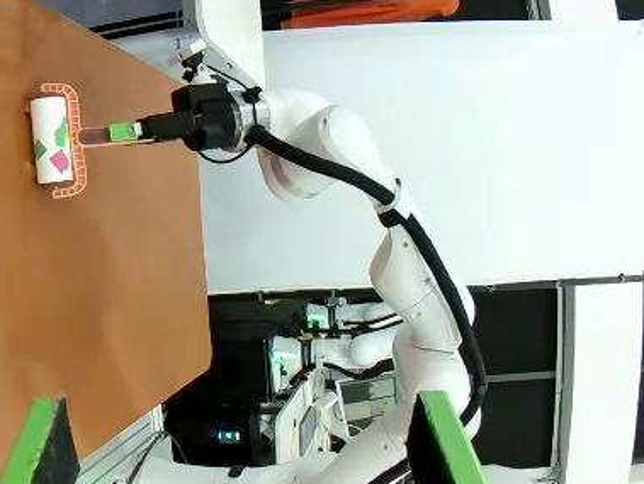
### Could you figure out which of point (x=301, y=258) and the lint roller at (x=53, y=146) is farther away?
Point (x=301, y=258).

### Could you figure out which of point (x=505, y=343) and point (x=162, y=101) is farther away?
Point (x=505, y=343).

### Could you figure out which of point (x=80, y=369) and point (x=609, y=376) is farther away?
Point (x=609, y=376).

